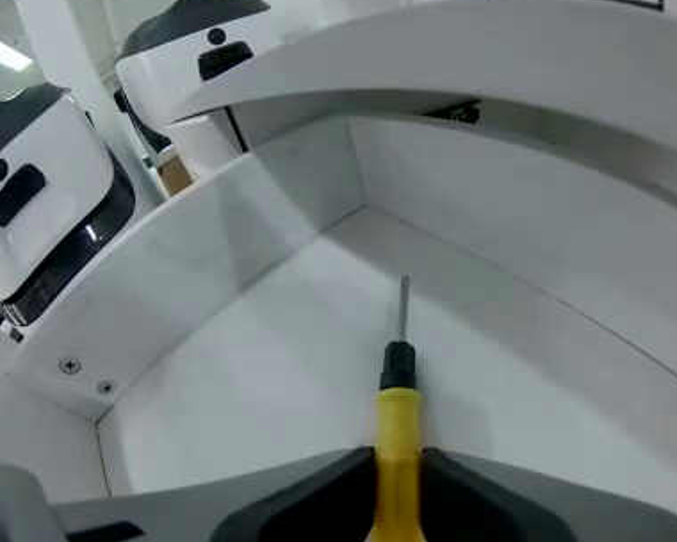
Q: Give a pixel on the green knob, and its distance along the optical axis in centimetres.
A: not in frame
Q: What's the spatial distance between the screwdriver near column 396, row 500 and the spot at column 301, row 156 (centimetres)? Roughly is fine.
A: approx. 20 centimeters
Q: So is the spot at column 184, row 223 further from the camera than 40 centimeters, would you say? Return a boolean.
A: false
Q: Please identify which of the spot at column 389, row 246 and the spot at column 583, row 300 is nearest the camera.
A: the spot at column 583, row 300
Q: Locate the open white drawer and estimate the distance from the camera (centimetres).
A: column 187, row 303, 17 centimeters
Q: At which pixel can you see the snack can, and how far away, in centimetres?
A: not visible
